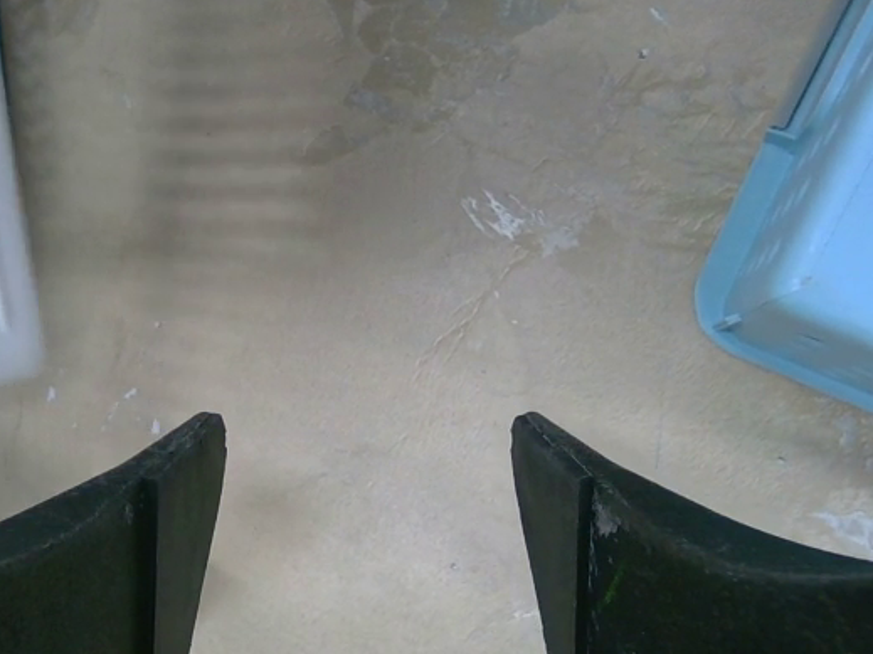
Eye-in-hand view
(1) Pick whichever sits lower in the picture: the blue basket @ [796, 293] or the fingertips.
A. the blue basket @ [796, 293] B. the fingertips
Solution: B
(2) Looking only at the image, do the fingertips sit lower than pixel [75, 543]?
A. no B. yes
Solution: A
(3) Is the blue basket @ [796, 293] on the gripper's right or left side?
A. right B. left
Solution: A
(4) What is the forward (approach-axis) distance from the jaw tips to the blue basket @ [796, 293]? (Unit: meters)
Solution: 0.013 meters
